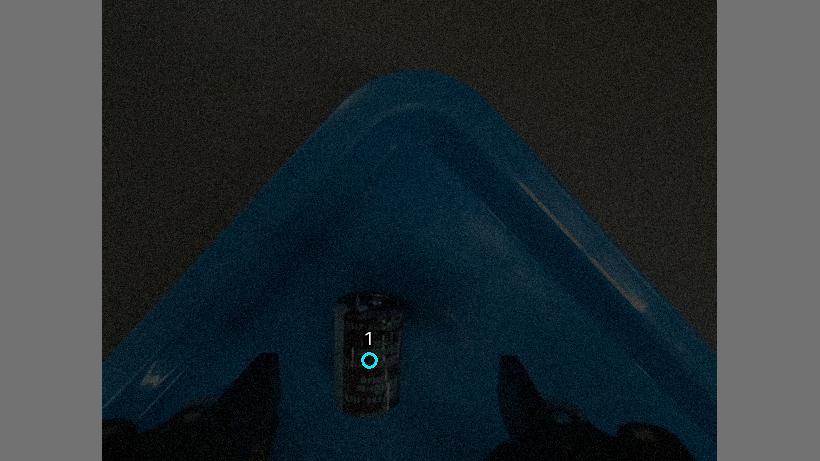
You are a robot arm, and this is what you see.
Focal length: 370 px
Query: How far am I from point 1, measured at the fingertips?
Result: 19 mm
